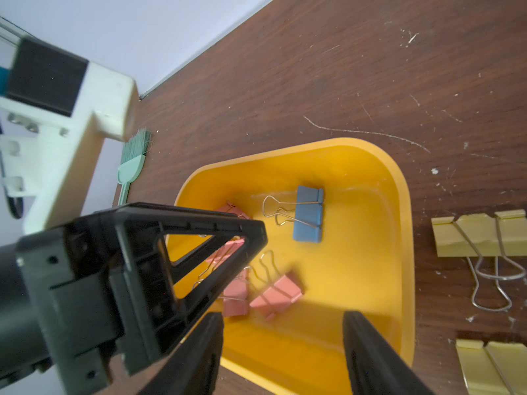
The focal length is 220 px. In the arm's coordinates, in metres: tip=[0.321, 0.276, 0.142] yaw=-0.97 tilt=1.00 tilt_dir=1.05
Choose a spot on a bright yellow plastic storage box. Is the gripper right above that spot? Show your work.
Bright yellow plastic storage box: at (354, 270)
Going straight down, the gripper lands at: (353, 312)
Gap right in the picture ≈ 0.006 m
Gap up in the picture ≈ 0.031 m
Picture right, in the arm's axes = (cos(yaw), sin(yaw)) = (cos(-0.97), sin(-0.97)) = (0.565, -0.825)
Picture up, in the arm's axes = (-sin(yaw), cos(yaw)) = (0.825, 0.565)
Move = gap right × picture right + gap up × picture up = 0.006 × (0.565, -0.825) + 0.031 × (0.825, 0.565) = (0.029, 0.013) m
Goal = tip + move = (0.321, 0.276) + (0.029, 0.013) = (0.350, 0.289) m
Distance to move = √(0.029² + 0.013²) = 0.032 m
Lined up (within 0.02 m)? 0.032 ≥ 0.02, so no
